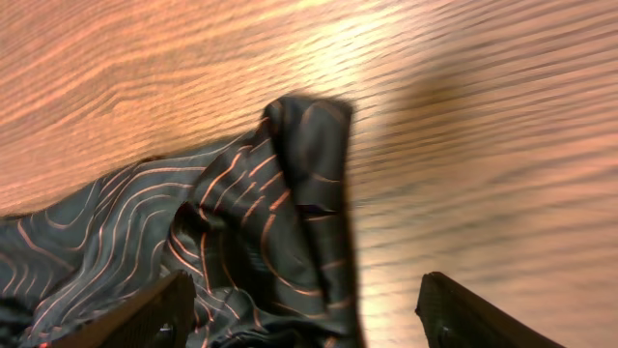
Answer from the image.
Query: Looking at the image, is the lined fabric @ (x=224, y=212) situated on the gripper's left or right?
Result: left
